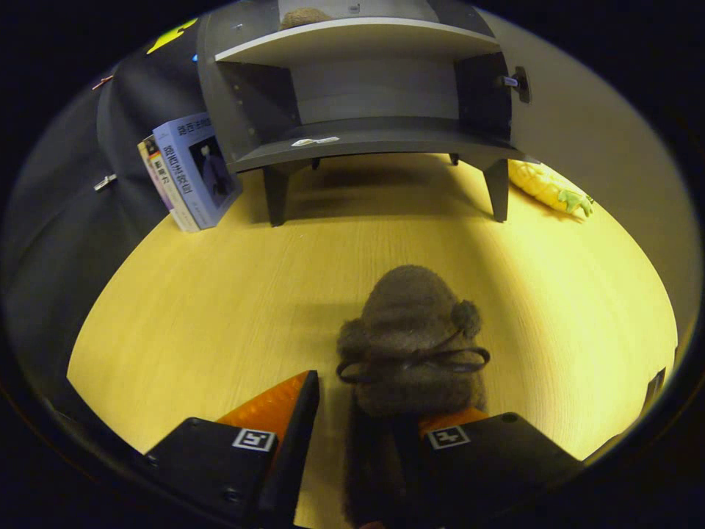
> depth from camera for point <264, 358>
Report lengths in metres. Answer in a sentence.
The depth is 0.201 m.
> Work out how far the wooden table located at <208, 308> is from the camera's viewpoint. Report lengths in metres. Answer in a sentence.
That's 0.258 m.
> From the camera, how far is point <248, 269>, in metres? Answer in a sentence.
I'd estimate 0.296 m.
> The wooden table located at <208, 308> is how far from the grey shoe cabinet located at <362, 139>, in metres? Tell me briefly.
roughly 0.295 m
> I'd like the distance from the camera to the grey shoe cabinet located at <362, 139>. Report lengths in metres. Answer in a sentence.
The grey shoe cabinet located at <362, 139> sits about 0.238 m away.
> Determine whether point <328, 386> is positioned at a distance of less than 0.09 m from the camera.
nope
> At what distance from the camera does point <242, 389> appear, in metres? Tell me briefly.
0.178 m.
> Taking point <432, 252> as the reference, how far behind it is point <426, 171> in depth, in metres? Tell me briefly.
0.156 m more distance.
